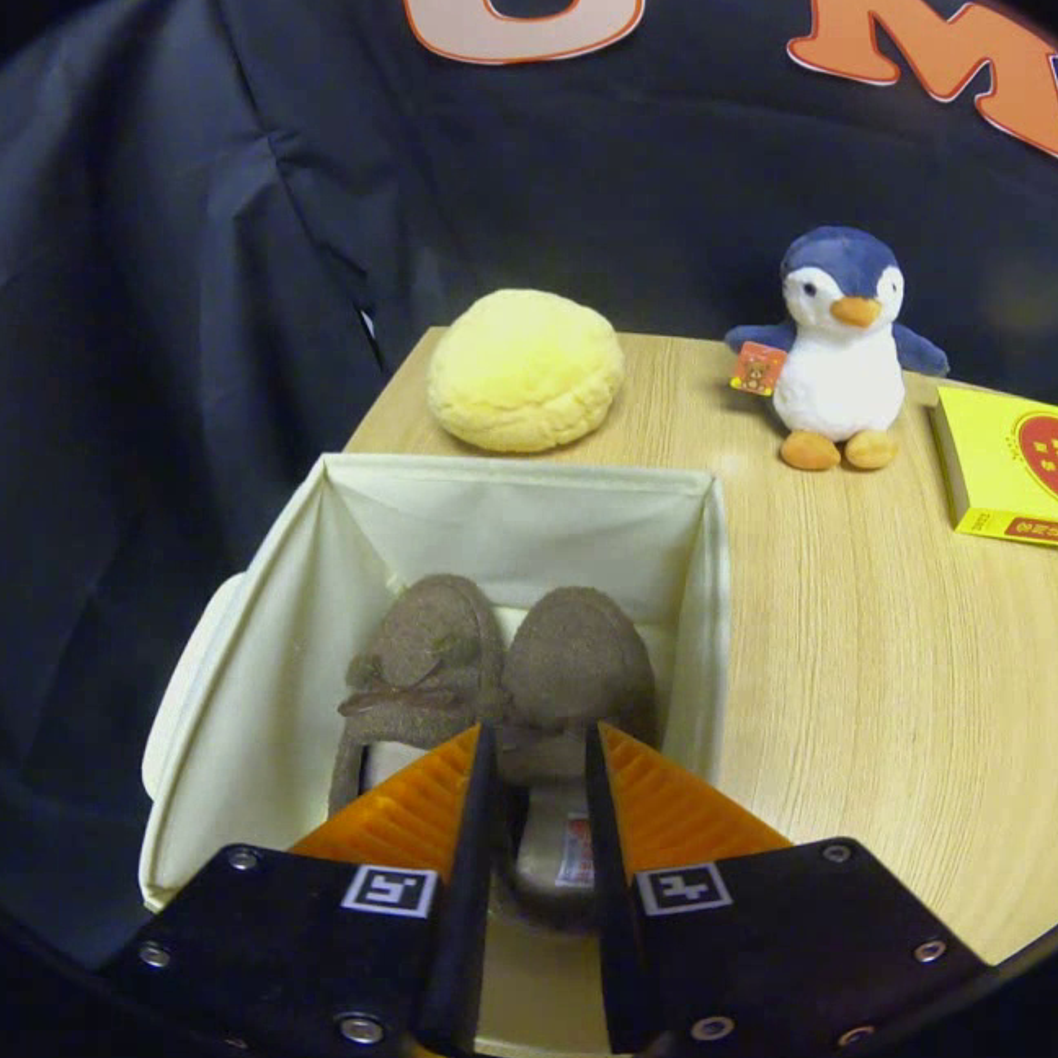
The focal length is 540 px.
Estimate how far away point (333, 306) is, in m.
0.728
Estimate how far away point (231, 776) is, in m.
0.184
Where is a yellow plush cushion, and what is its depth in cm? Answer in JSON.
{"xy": [526, 369], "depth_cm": 38.5}
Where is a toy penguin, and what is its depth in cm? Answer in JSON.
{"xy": [843, 350], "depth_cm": 35.2}
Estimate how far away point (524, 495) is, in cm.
24.8
